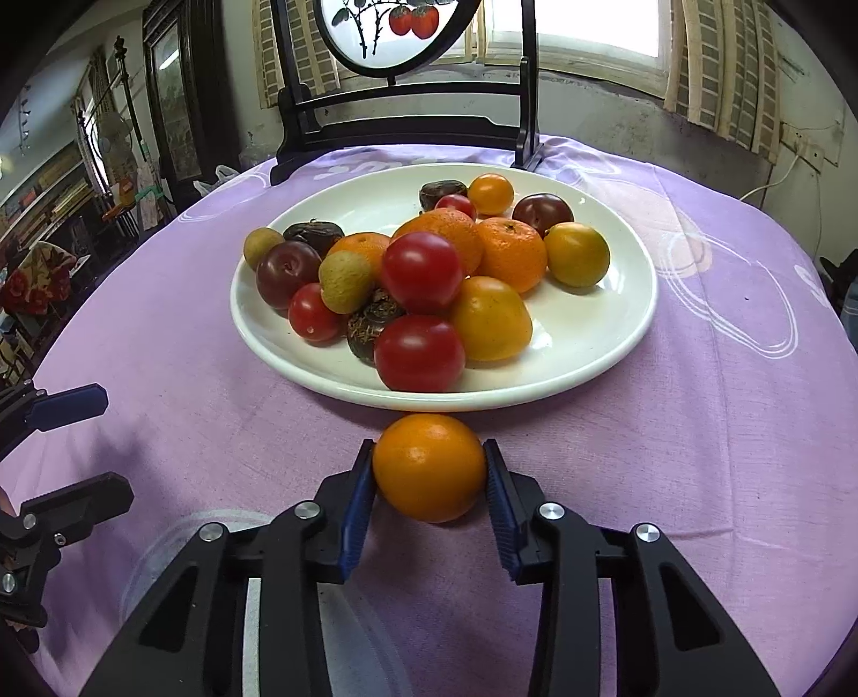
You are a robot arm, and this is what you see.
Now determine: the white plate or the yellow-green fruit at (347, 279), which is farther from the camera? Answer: white plate
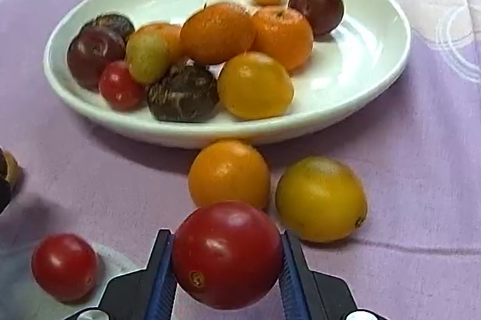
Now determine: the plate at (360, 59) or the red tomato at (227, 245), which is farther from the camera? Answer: plate
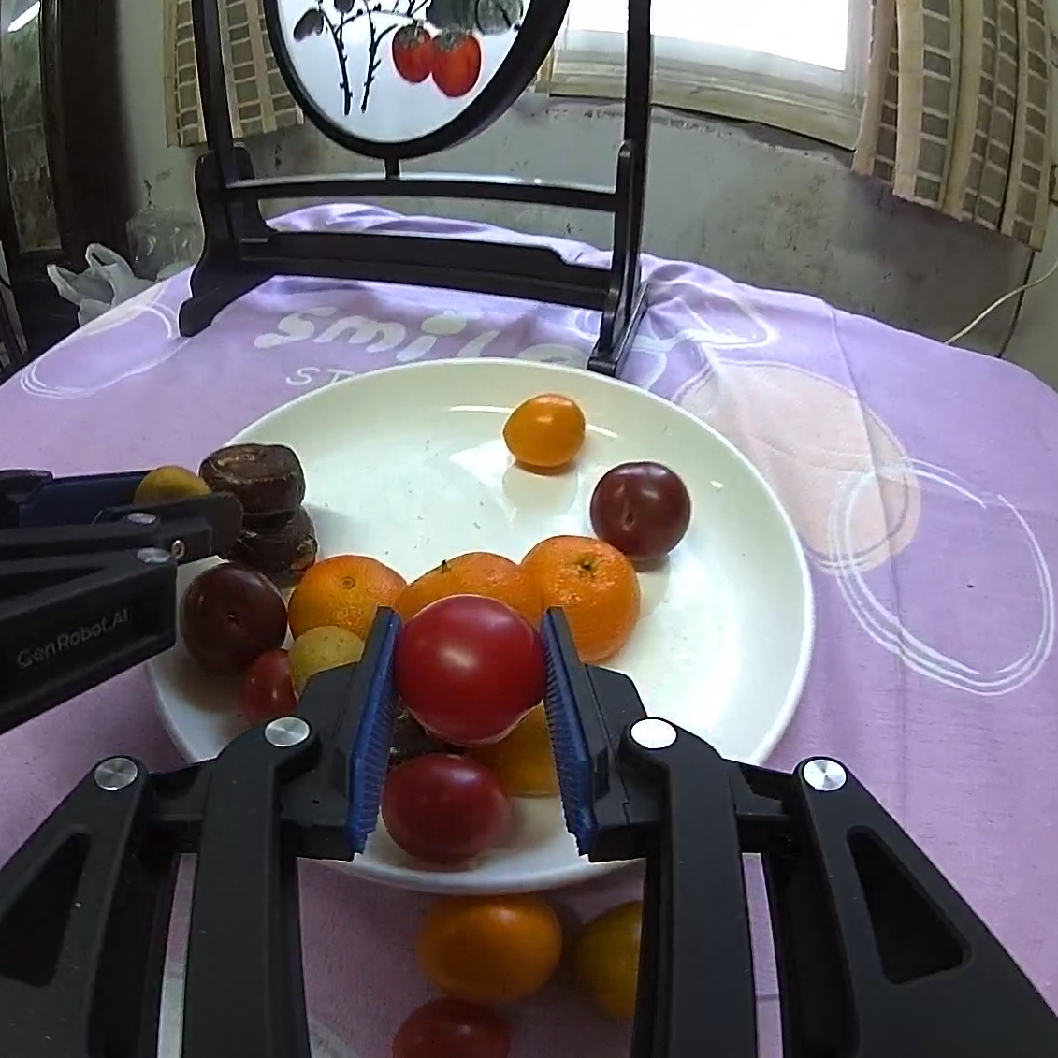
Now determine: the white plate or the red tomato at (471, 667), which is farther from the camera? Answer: white plate
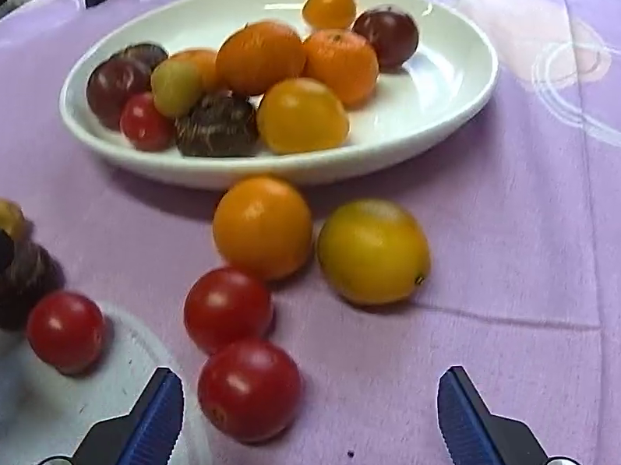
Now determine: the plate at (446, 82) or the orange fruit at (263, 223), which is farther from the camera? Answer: plate
